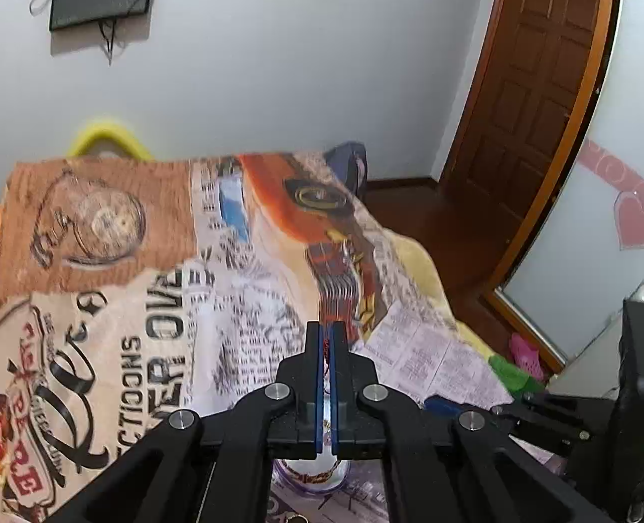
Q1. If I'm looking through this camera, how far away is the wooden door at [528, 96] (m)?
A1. 1.307 meters

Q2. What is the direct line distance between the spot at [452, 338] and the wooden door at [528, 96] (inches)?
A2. 68.8 inches

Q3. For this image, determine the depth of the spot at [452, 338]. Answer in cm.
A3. 36.8 centimeters

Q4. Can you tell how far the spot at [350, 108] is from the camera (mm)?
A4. 1467 millimeters

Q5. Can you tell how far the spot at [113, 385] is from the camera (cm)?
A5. 23.2 centimeters

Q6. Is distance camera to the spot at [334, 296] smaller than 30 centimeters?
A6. Nope

